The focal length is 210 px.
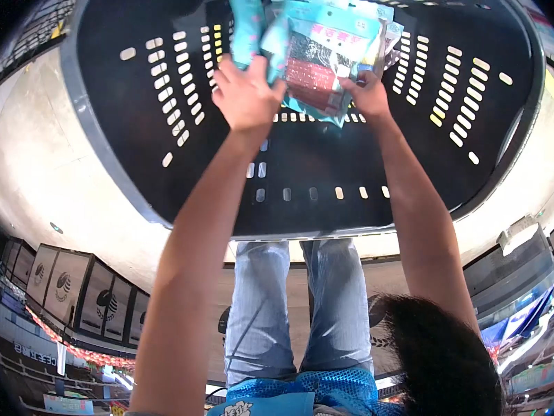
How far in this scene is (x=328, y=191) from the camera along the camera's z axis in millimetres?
291

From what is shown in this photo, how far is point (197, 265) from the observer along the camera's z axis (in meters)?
0.163

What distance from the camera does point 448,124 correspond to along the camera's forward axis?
10.12 inches

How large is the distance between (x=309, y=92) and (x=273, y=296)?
14.64 inches

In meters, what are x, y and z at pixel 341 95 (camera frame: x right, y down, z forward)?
(0.107, -0.190, 0.309)

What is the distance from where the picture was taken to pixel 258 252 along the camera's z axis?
0.394 m

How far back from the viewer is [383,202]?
0.277 meters

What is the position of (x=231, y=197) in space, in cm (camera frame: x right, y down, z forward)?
(-4.6, -1.1, 20.9)

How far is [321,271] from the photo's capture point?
42.5 cm

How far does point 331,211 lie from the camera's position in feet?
0.898

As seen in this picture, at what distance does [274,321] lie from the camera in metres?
0.352

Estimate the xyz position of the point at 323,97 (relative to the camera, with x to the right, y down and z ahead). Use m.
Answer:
(0.077, -0.191, 0.324)

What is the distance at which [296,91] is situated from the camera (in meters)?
0.350

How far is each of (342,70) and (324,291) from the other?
0.406m

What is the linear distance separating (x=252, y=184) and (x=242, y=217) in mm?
55

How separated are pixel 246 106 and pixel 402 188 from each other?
205 mm
